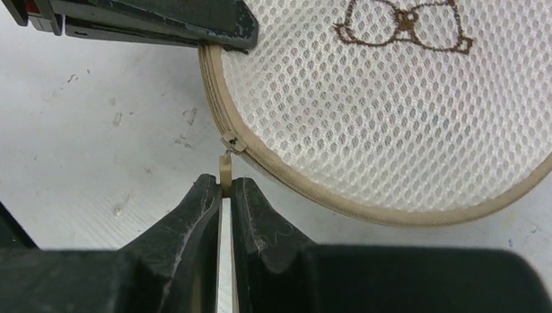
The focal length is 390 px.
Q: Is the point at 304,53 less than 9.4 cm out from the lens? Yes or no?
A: No
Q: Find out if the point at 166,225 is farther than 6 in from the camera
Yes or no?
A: No
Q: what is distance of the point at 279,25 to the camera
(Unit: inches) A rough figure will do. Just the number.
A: 6
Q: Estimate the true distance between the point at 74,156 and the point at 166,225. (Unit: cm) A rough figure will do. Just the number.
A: 24
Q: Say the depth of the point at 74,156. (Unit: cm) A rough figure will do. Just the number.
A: 29
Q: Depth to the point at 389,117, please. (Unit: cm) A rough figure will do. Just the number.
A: 16
